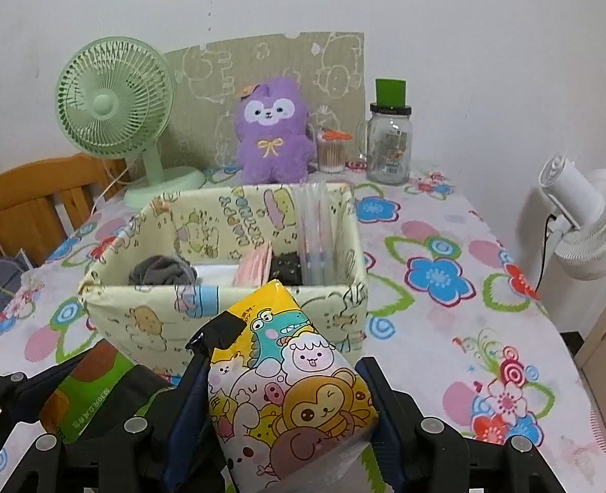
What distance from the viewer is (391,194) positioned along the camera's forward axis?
506 millimetres

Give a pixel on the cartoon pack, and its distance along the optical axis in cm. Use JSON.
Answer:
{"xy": [292, 394], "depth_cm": 8.6}

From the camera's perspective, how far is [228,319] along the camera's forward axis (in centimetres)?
11.7

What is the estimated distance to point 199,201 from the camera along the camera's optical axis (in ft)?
0.98

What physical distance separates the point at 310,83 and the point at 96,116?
0.40 meters

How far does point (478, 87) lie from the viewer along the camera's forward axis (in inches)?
21.72

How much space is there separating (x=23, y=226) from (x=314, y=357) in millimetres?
1095

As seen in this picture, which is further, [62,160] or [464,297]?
[62,160]

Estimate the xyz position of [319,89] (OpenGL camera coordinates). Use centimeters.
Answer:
(3.7, 32.0, -58.8)

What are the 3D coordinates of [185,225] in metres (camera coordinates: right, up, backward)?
(-0.121, 0.024, -0.313)

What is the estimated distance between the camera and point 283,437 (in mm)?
78

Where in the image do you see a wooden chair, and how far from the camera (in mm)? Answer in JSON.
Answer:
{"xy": [24, 208], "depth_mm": 685}

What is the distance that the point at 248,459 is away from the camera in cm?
7.5

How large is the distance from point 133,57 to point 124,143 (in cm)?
14.5

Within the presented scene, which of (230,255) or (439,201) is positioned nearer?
(230,255)

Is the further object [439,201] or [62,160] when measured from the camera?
[62,160]

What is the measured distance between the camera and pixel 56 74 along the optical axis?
1.712ft

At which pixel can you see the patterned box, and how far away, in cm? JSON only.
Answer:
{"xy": [163, 311], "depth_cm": 17.4}

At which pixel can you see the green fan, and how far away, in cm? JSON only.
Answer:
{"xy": [113, 104], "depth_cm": 38.6}

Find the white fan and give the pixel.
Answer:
(595, 219)

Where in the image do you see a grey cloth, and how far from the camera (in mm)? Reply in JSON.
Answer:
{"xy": [161, 270], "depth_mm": 236}

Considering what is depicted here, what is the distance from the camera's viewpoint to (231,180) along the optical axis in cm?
59.8

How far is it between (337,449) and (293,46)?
653 mm
